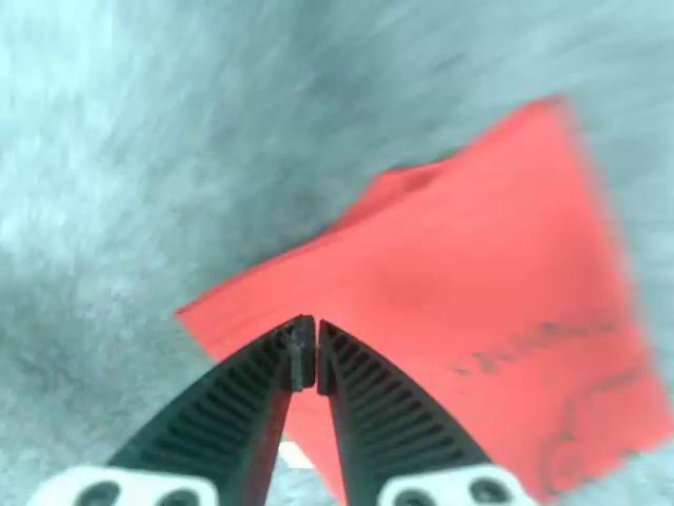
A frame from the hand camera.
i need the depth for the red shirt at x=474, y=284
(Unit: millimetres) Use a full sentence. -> Along the camera's viewing axis, the red shirt at x=474, y=284 is 192 mm out.
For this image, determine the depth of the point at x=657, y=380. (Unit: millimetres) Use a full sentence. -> The point at x=657, y=380 lies at roughly 214 mm from the camera.
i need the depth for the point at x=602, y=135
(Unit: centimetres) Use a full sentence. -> The point at x=602, y=135 appears at a camera distance of 17.3 cm.
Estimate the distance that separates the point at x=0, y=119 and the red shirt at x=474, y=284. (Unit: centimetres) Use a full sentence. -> The actual distance between the point at x=0, y=119 and the red shirt at x=474, y=284 is close to 18.4 cm.
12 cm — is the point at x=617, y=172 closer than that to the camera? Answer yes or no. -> No
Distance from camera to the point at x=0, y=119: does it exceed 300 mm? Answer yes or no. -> No
